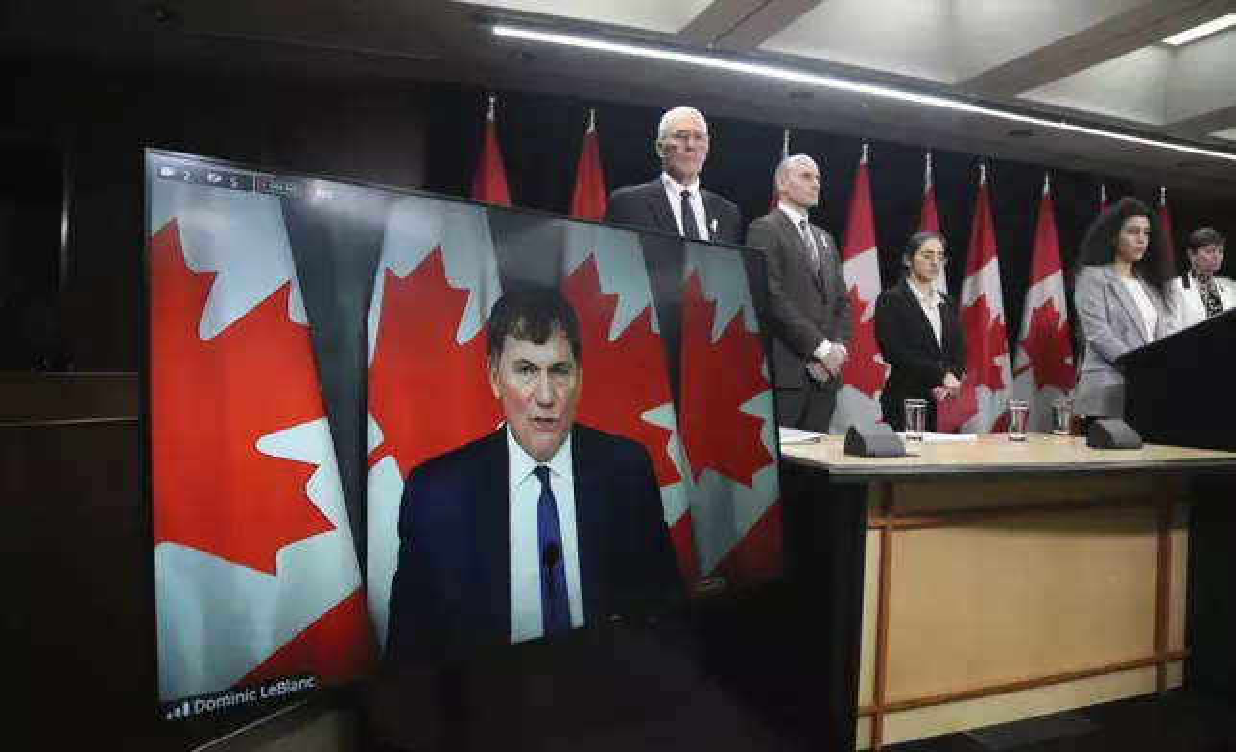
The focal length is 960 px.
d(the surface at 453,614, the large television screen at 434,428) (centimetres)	39
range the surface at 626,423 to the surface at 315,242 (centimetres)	87
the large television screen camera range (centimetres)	196
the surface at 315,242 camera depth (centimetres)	180
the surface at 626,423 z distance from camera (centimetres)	232
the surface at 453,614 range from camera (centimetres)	198
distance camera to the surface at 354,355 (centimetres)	185
